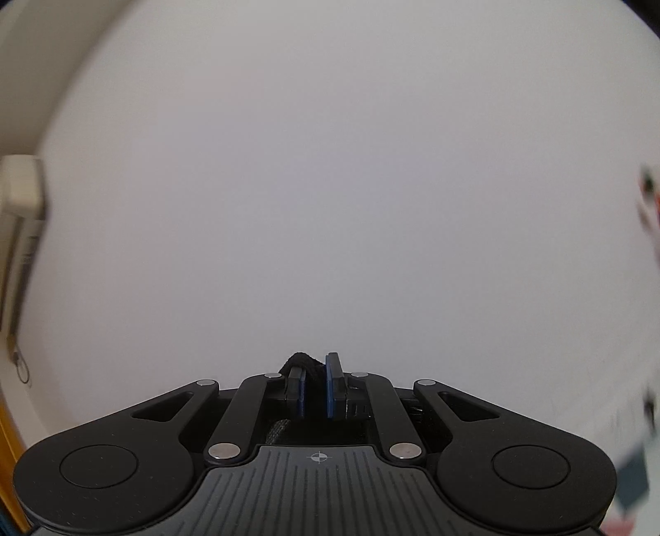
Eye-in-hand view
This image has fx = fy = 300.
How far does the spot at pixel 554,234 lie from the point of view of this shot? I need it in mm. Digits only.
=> 327
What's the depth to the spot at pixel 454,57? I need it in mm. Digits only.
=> 308
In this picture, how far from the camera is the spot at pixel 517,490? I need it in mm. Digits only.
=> 38
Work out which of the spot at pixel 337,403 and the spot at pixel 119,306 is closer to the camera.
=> spot at pixel 337,403
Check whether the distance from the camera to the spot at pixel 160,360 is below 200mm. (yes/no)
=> no
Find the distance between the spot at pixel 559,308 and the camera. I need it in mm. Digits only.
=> 349
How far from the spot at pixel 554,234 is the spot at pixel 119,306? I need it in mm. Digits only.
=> 785
